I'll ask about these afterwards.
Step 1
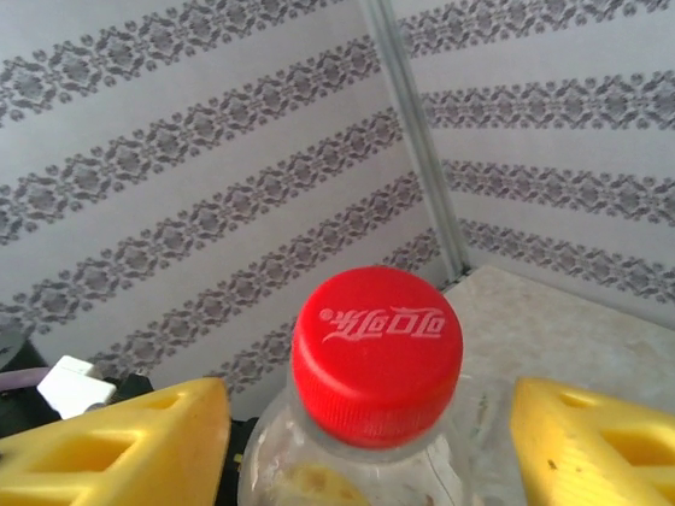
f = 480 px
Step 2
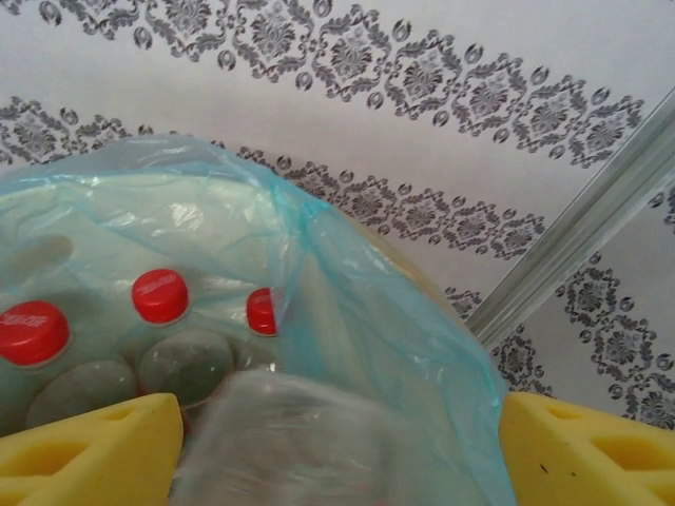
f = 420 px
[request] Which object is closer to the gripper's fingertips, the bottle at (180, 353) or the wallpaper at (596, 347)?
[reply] the bottle
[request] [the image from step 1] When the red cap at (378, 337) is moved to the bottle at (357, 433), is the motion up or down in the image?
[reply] down
